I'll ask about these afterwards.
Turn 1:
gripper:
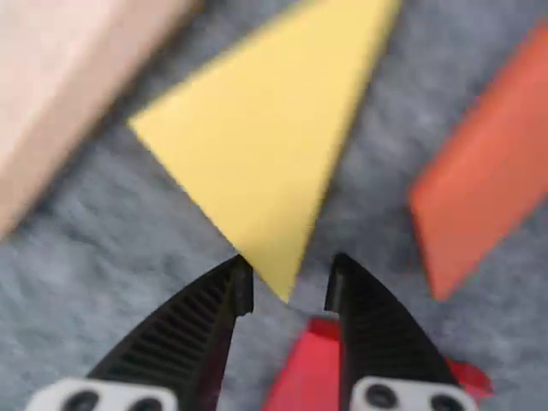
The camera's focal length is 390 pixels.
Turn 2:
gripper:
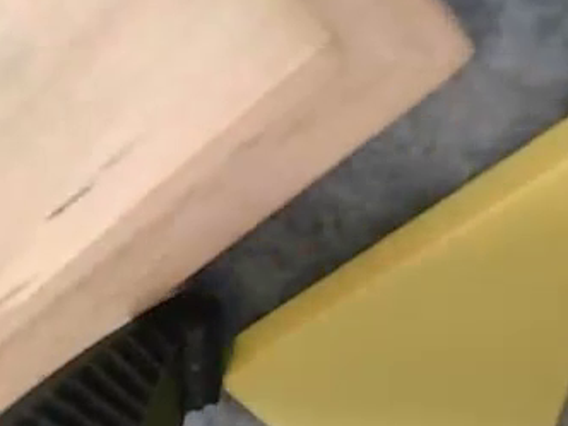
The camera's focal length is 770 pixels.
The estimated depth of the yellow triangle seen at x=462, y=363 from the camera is 11.7 cm.
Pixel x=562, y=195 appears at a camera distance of 10.1 cm.
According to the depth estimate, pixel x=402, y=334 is 11.5 cm from the camera.
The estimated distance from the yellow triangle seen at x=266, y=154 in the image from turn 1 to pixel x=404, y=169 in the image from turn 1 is 3.8 cm.
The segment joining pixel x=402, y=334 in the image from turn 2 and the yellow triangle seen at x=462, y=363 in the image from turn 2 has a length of 1.0 cm.
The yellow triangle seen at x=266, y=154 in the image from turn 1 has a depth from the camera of 9.7 cm.
